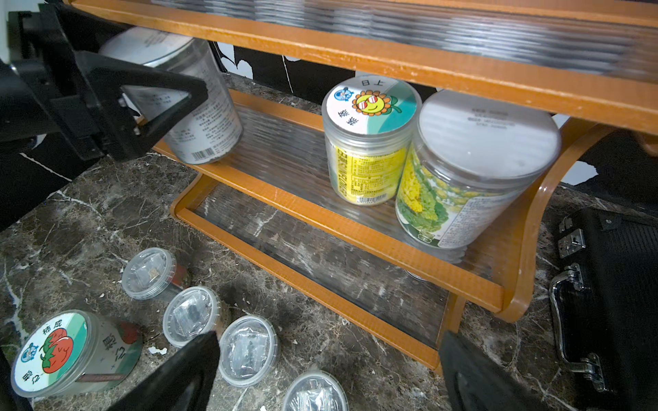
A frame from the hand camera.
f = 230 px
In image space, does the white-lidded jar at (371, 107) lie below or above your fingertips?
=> above
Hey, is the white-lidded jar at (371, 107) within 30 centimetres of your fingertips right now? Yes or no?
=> yes
